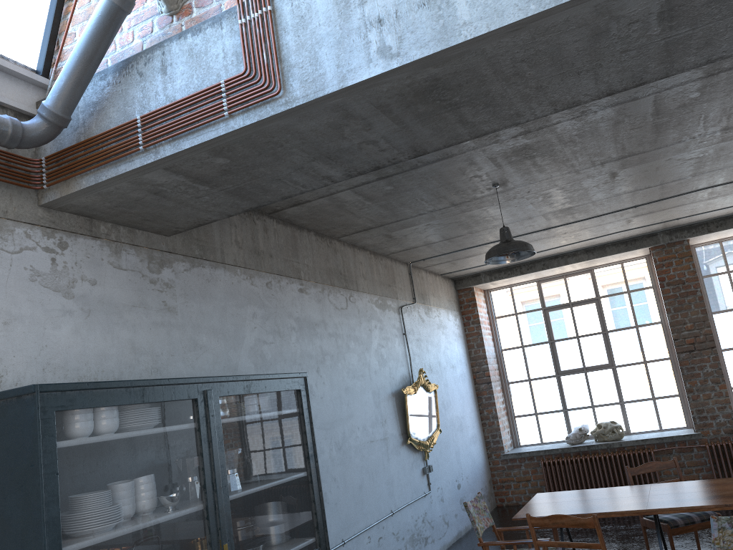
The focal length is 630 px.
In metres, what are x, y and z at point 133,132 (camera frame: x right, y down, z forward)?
(-1.27, -0.78, 3.47)

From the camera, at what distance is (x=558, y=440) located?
1102 centimetres

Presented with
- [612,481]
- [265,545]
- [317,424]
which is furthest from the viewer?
[612,481]

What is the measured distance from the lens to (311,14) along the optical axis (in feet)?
10.1

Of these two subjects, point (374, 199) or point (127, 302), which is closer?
point (127, 302)

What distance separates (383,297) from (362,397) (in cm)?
159

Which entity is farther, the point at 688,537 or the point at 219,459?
the point at 688,537

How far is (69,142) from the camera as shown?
3732mm

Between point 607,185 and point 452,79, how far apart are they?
448cm

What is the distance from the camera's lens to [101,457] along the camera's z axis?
312cm

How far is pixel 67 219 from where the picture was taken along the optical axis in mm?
3960

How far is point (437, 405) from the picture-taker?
8838 millimetres

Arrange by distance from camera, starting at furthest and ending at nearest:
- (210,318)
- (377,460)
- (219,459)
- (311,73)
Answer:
(377,460), (210,318), (219,459), (311,73)

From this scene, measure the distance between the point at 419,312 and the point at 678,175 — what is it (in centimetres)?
391

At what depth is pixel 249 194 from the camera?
4.14 m

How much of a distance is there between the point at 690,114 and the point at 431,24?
3.42m

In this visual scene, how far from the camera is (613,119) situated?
5.10 meters

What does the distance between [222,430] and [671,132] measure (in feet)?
14.8

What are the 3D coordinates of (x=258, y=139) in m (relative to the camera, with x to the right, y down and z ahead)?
(-0.57, -0.72, 3.35)

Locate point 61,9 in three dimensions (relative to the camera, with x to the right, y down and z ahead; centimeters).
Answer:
(-193, -168, 401)

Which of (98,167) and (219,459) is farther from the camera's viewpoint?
(219,459)

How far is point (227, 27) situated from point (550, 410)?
951 centimetres

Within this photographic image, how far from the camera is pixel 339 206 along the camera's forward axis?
6217 mm
